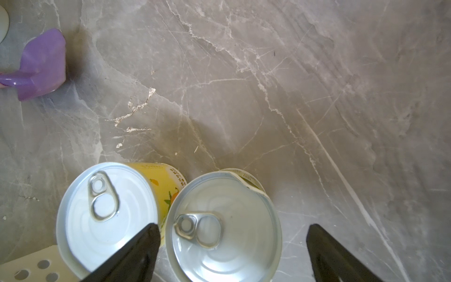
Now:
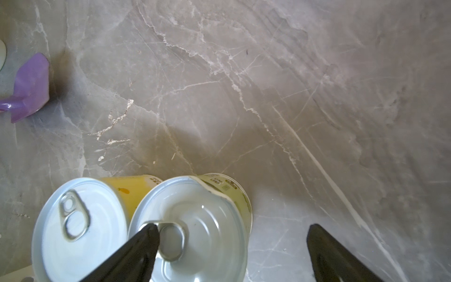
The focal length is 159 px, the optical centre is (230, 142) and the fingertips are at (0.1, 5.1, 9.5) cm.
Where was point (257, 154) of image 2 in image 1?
[279, 153]
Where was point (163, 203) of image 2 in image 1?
[201, 195]
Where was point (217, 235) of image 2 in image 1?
[253, 228]
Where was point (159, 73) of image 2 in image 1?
[183, 65]
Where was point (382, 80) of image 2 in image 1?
[398, 94]
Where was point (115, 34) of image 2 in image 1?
[137, 17]
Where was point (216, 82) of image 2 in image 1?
[243, 80]
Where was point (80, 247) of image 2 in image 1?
[108, 228]
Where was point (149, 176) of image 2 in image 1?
[169, 166]
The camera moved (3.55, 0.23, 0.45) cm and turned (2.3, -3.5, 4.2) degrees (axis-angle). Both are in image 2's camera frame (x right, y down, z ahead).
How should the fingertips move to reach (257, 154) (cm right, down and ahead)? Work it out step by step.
Same point in image 1: (279, 153)
Lens distortion: small
Corrected for the turn = (279, 153) rotated by (-2.3, 3.5, -4.2) degrees = (291, 156)
Disparity in x = 291 - 257 = 34 px
Pixels from centre = 291 - 230 = 61 px
Depth = (focal length × move right - pixels from centre × move ahead) / disparity = (159 × 3.55 - 61 × 0.45) / 34 = (564.45 - 27.45) / 34 = 537 / 34 = 15.8 cm
Right of the camera = (x - centre x) × depth / focal length = (257 - 230) × 15.8 / 159 = 2.7 cm
Down from the camera = (y - centre y) × depth / focal length = (154 - 142) × 15.8 / 159 = 1.2 cm
Offset = (right, down, depth) - fingertips = (2.7, 1.2, 15.8) - (0.1, 5.1, 9.5) = (2.6, -3.9, 6.3) cm
Would closing now pinch that exact spot? no
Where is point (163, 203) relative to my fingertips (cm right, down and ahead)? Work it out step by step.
Same point in image 1: (201, 195)
Lens distortion: small
Corrected for the turn = (201, 195) rotated by (-2.3, 3.5, -4.2) degrees = (215, 203)
Disparity in x = 215 - 163 = 52 px
Pixels from centre = 215 - 230 = -15 px
Depth = (focal length × move right - pixels from centre × move ahead) / disparity = (159 × 3.55 - (-15) × 0.45) / 52 = (564.45 - (-6.75)) / 52 = 571.2 / 52 = 11.0 cm
Right of the camera ≈ -4.7 cm
Down from the camera ≈ 4.0 cm
Offset = (right, down, depth) - fingertips = (-4.7, 4.0, 11.0) - (0.1, 5.1, 9.5) = (-4.8, -1.1, 1.5) cm
Would closing now pinch that exact spot? no
